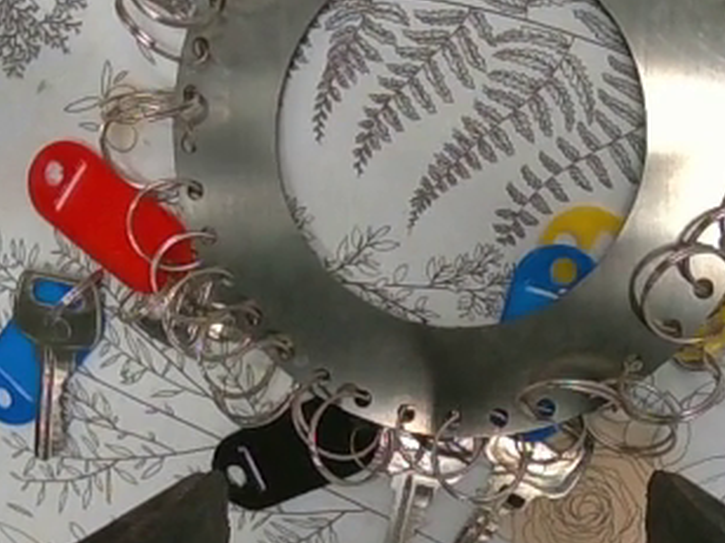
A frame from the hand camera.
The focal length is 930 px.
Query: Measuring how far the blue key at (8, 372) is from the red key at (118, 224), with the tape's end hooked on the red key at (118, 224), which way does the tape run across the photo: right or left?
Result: left
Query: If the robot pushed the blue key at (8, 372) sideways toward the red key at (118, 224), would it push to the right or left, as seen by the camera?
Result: right
